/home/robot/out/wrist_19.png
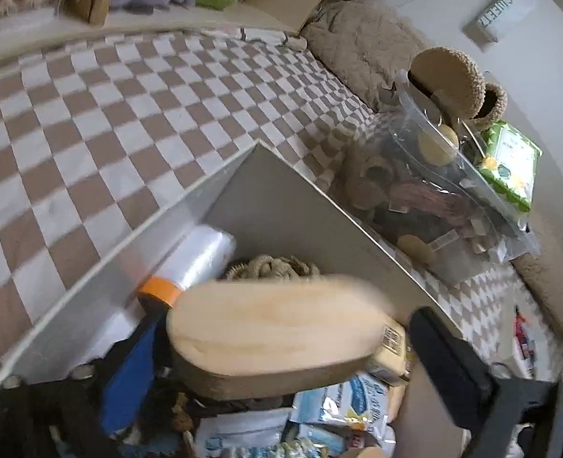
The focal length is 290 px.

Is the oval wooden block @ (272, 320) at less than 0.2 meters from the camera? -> yes
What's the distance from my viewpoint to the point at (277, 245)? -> 0.245 meters
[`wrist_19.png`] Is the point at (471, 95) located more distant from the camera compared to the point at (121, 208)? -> yes
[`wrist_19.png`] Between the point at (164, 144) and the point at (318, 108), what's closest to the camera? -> the point at (164, 144)
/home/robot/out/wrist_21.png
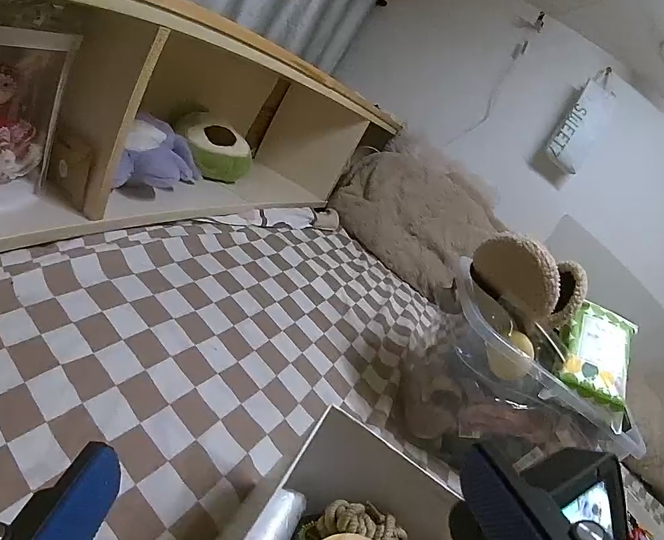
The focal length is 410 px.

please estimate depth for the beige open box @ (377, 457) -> 0.278 meters
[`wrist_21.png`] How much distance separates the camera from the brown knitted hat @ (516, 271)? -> 0.457 meters
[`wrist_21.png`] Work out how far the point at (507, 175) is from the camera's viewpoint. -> 1.190 meters
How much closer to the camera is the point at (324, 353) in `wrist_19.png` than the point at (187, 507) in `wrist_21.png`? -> 0.163 meters
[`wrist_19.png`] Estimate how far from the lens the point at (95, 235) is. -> 0.201 meters
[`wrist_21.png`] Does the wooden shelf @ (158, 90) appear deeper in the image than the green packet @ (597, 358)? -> yes
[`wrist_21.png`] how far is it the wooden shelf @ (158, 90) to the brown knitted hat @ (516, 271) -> 0.685 meters
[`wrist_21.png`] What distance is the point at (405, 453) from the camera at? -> 0.484 meters
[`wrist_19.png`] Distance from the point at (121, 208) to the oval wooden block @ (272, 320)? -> 0.195 meters
